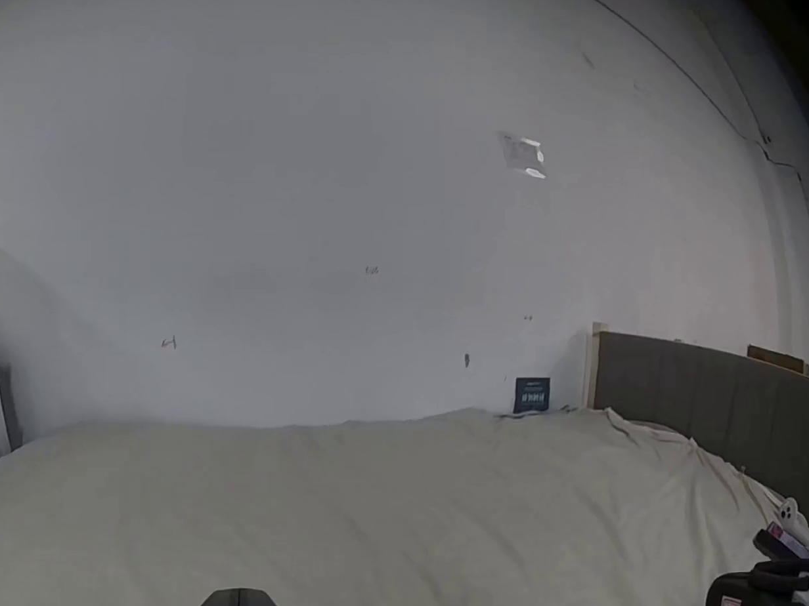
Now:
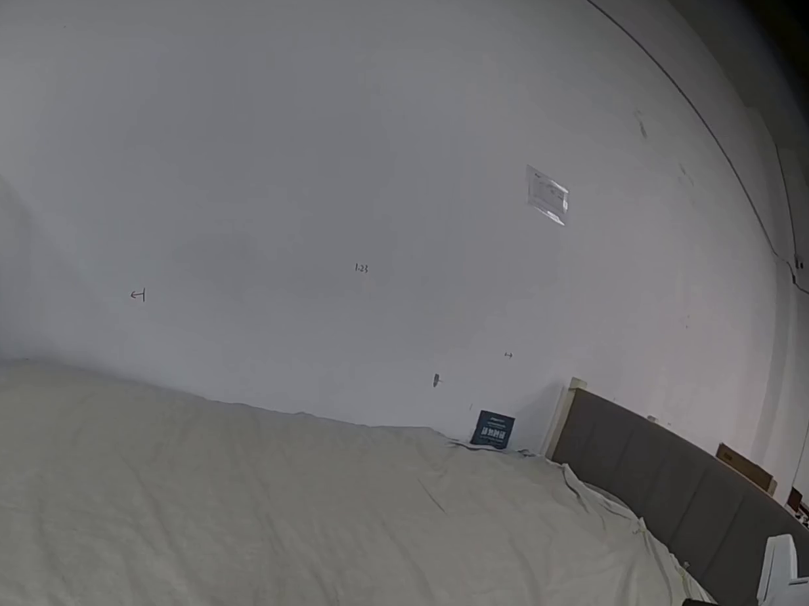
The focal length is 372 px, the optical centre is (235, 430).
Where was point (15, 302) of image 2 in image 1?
[51, 373]
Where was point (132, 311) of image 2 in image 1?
[166, 359]
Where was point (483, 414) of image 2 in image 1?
[519, 382]
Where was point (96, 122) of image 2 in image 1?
[89, 189]
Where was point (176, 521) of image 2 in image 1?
[264, 539]
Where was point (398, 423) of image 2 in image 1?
[441, 410]
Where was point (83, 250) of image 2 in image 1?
[106, 311]
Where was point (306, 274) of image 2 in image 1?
[322, 288]
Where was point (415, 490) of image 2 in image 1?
[475, 466]
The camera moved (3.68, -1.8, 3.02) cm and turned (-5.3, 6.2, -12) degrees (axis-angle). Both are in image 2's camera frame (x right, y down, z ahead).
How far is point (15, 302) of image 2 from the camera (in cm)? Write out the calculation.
Same point in image 1: (51, 373)
Lens distortion: too large to triangulate
Depth by eye ≈ 106.4 cm
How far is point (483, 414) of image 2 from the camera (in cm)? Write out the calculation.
Same point in image 1: (519, 382)
Lens distortion: too large to triangulate
Depth by eye ≈ 114.0 cm
